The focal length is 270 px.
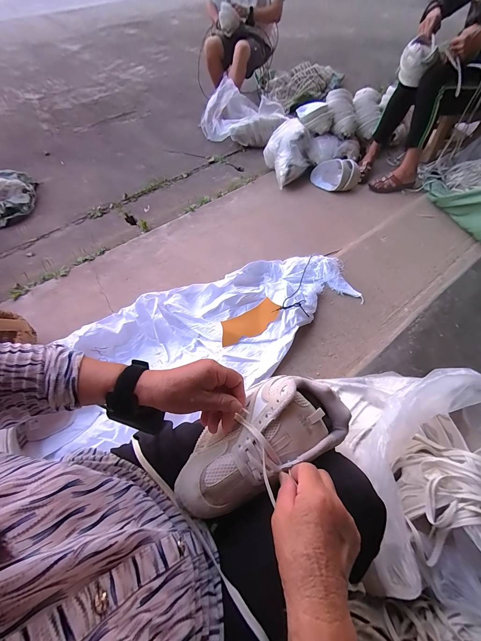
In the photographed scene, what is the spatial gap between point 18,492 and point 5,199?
1941 mm

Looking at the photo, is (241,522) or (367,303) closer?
(241,522)

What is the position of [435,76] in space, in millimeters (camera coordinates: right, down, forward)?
(868, -1089, 1183)

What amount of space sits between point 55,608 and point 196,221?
57.70 inches

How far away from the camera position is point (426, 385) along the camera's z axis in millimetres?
473

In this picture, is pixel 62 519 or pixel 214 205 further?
pixel 214 205

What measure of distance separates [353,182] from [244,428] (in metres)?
1.595

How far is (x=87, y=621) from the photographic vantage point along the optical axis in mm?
178

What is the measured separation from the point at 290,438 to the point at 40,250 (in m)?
1.715

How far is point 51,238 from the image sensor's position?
1.517 metres

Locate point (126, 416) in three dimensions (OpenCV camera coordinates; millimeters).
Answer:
(-141, 119, 329)

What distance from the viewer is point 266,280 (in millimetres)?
1119

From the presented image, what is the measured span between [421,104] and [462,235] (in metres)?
0.656

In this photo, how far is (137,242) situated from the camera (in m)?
1.368

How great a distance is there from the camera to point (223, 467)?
0.321m

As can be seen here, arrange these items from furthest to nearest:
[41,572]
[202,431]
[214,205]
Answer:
[214,205], [202,431], [41,572]

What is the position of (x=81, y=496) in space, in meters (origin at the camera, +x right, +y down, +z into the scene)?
(-0.136, 0.151, 0.228)

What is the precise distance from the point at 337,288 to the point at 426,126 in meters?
0.989

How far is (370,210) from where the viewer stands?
142.2 cm

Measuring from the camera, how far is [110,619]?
0.626 ft

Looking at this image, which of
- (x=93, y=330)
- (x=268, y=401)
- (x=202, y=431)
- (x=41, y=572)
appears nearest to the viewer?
(x=41, y=572)

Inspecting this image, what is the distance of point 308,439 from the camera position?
13.15 inches

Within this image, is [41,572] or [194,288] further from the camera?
[194,288]
